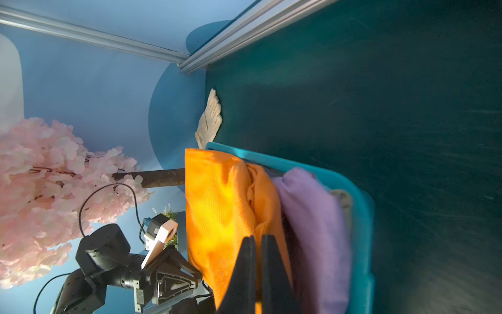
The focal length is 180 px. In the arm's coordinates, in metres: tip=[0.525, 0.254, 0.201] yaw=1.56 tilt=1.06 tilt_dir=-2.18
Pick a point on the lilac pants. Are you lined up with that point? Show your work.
Lilac pants: at (313, 217)
Where the gripper would land if it went straight down: (314, 230)
Gap right in the image ~ -0.001 m
Gap up in the image ~ 0.008 m
Image right, in the arm's axes = (cos(yaw), sin(yaw)) = (cos(1.56), sin(1.56)) = (0.011, 1.000)
Image up, in the arm's axes = (-sin(yaw), cos(yaw)) = (-1.000, 0.011)
Move = gap right * image right + gap up * image up = -0.001 * (0.011, 1.000) + 0.008 * (-1.000, 0.011) = (-0.008, -0.001) m
New position = tip + move = (0.525, 0.254) + (-0.008, -0.001) = (0.517, 0.253) m
Distance to move = sqrt((-0.008)**2 + (-0.001)**2) = 0.008 m
Lined up (within 0.02 m)? 0.008 < 0.02, so yes
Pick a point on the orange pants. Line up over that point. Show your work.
Orange pants: at (216, 211)
Where the gripper would land if it went straight down: (314, 230)
Gap right in the image ~ -0.183 m
Gap up in the image ~ -0.029 m, after correcting for the viewing angle (in raw pixels, the point is above the landing spot)
Image right, in the arm's axes = (cos(yaw), sin(yaw)) = (cos(1.56), sin(1.56)) = (0.011, 1.000)
Image up, in the arm's axes = (-sin(yaw), cos(yaw)) = (-1.000, 0.011)
Move = gap right * image right + gap up * image up = -0.183 * (0.011, 1.000) + (-0.029) * (-1.000, 0.011) = (0.027, -0.183) m
New position = tip + move = (0.525, 0.254) + (0.027, -0.183) = (0.552, 0.071) m
Distance to move = sqrt(0.027**2 + (-0.183)**2) = 0.185 m
Lined up before the move (within 0.02 m)? 0.185 >= 0.02, so no
